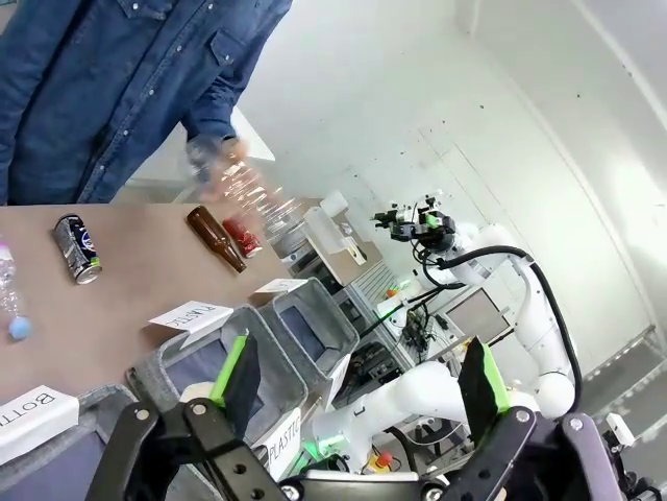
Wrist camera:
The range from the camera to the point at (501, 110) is 290 cm.
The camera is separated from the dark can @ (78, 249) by 52 cm.
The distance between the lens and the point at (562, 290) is 296 cm.
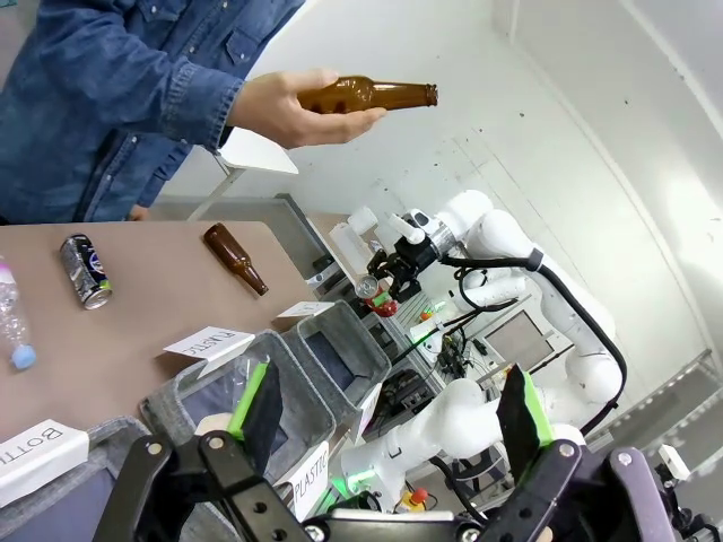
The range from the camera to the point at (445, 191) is 329 cm.
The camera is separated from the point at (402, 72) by 298 cm.
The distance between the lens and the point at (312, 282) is 203 cm.
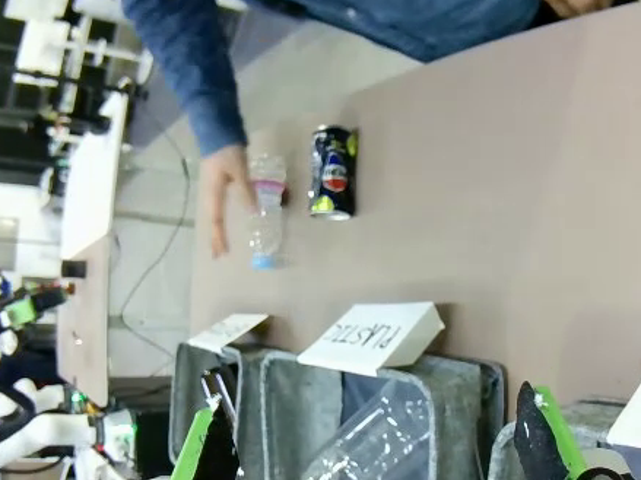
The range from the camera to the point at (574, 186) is 42 cm.
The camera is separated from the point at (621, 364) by 37 cm.
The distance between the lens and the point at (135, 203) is 304 cm.
